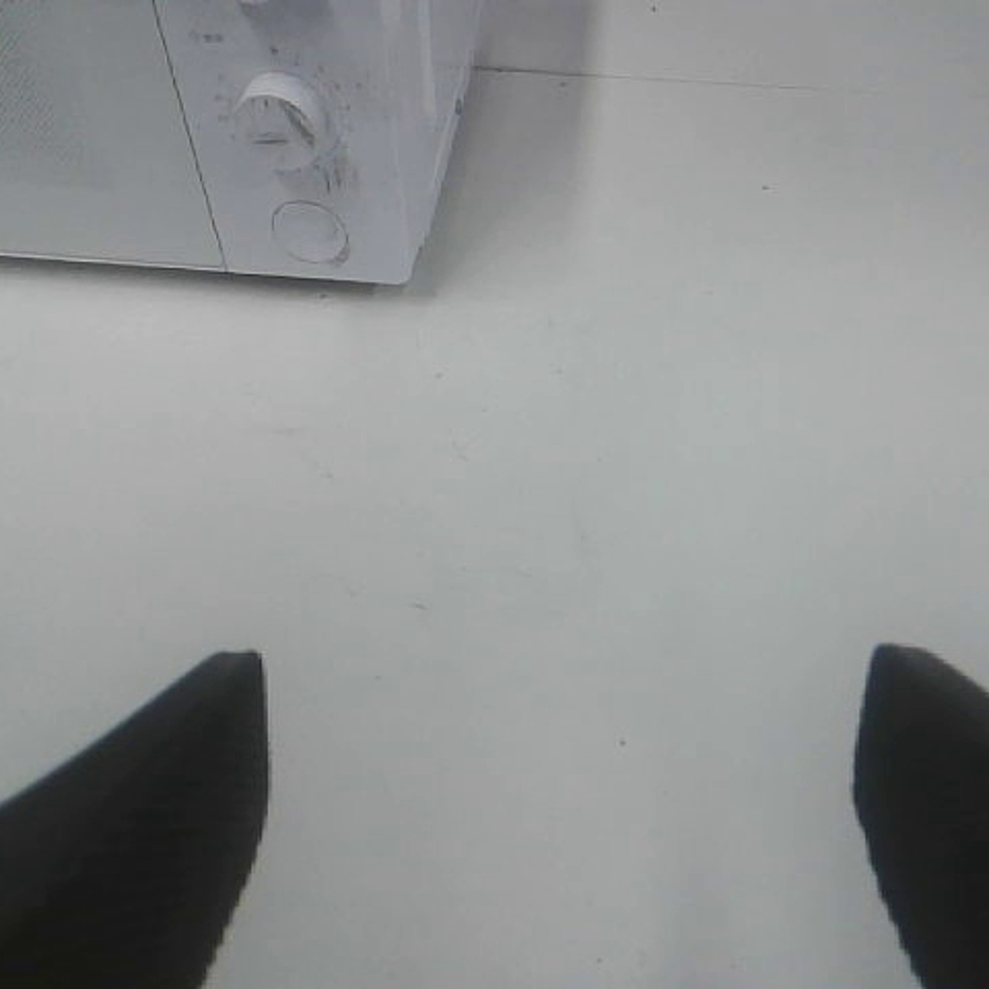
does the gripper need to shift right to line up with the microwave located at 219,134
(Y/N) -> N.
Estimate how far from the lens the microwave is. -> 462 millimetres.
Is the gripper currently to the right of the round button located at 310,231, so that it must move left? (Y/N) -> Y.
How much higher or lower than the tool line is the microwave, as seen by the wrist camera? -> Up: 41 millimetres.
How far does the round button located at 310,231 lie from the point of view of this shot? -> 499 millimetres.
